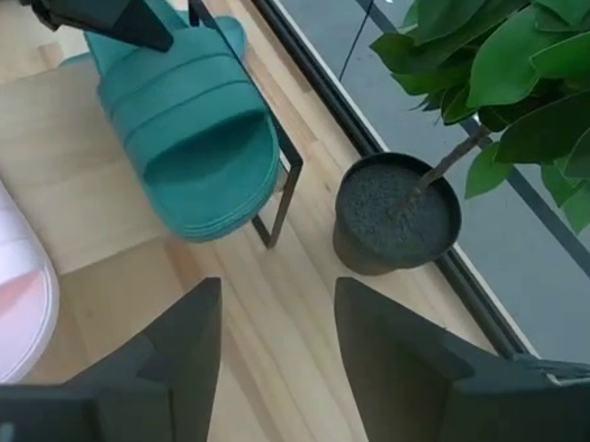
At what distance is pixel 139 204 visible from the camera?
32.4 centimetres

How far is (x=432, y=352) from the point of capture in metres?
0.071

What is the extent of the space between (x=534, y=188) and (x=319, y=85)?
4.945ft

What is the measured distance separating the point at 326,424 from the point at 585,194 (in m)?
0.316

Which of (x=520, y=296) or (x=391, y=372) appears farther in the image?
(x=520, y=296)

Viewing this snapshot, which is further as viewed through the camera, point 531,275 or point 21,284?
point 531,275

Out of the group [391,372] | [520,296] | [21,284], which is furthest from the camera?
[520,296]

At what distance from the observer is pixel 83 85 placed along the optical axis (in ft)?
1.193

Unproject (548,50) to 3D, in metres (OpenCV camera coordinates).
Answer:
(0.080, -0.054, 0.144)

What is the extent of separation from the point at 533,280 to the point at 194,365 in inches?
70.38

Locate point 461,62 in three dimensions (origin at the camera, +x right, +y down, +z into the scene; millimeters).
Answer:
(71, -68, 192)

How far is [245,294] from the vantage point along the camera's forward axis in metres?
0.460

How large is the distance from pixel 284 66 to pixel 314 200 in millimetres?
227

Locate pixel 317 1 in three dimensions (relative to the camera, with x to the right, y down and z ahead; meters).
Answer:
(0.106, -1.096, 2.141)

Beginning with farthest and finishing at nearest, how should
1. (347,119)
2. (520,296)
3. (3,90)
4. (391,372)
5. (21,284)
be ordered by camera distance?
1. (520,296)
2. (347,119)
3. (3,90)
4. (21,284)
5. (391,372)

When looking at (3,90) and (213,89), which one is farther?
(3,90)

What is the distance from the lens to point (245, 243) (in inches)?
19.18

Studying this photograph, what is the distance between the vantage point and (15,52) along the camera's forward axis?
54.3 cm

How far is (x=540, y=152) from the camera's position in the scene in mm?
181

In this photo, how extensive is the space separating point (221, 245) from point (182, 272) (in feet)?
0.180

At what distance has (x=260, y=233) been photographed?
493 millimetres

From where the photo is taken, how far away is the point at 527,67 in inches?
6.02

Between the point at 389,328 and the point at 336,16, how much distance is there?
7.468 ft
